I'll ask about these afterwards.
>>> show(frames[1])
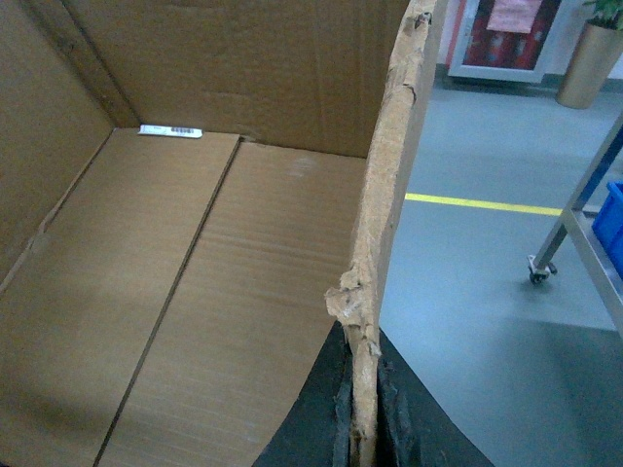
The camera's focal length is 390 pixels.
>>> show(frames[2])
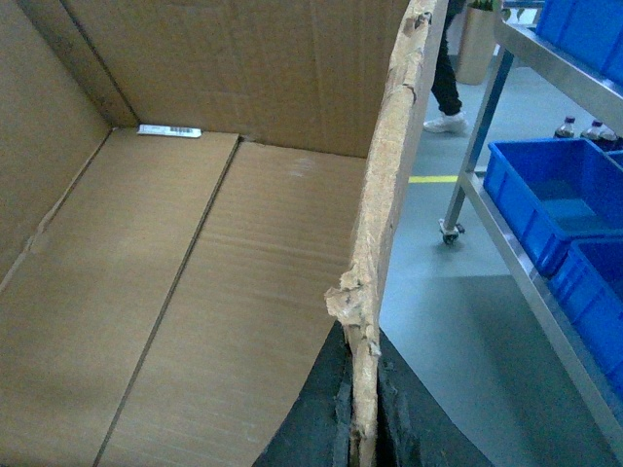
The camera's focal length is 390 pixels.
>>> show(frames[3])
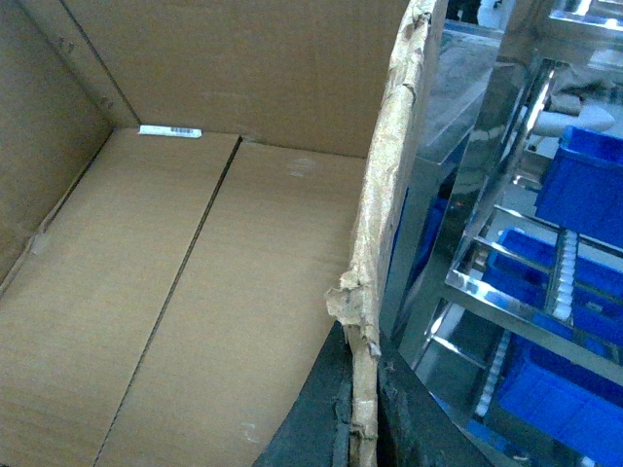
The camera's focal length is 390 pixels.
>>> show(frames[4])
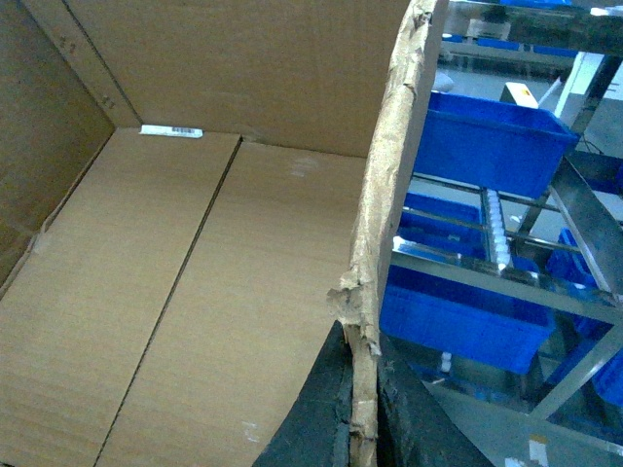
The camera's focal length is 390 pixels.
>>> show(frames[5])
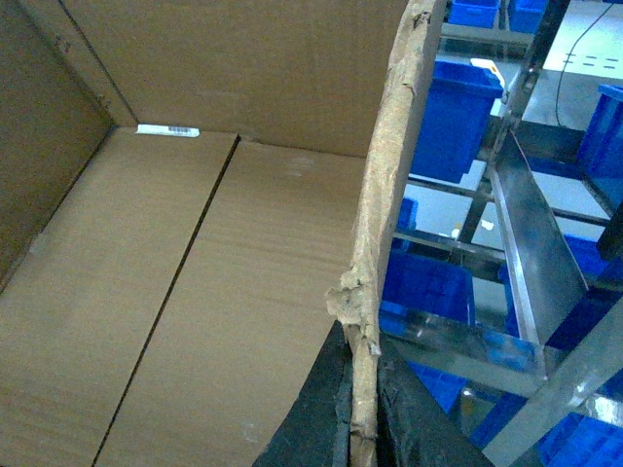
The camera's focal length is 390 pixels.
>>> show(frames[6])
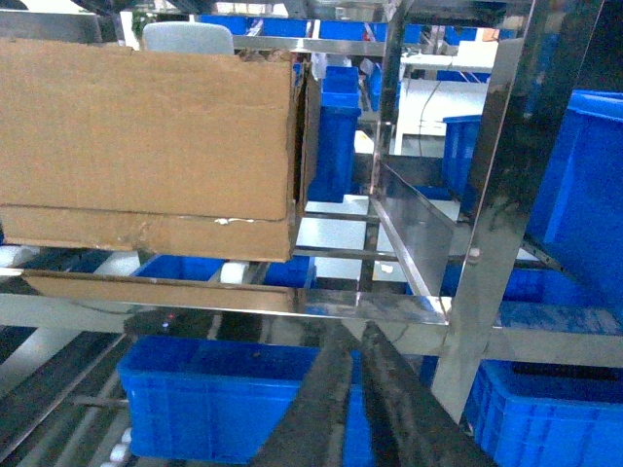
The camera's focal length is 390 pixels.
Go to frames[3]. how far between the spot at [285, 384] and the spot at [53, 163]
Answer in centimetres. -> about 27.8 centimetres
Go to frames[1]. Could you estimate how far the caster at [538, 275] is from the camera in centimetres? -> about 133.0 centimetres
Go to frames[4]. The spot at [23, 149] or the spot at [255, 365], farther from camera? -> the spot at [23, 149]
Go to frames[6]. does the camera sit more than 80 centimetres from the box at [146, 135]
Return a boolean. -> false
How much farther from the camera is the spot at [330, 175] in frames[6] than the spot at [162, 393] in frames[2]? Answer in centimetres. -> 47.6 centimetres
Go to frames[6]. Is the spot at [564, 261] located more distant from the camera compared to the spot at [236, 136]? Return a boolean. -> true
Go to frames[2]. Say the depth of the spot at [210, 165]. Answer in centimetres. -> about 34.7 centimetres
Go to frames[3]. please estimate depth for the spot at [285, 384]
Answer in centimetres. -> about 25.8 centimetres
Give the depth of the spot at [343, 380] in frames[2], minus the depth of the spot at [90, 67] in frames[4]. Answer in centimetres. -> -25.9 centimetres
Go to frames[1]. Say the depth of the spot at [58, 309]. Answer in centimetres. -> about 29.2 centimetres
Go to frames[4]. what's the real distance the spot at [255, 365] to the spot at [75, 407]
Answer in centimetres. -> about 12.3 centimetres
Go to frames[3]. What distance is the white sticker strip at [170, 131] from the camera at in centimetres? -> about 37.9 centimetres
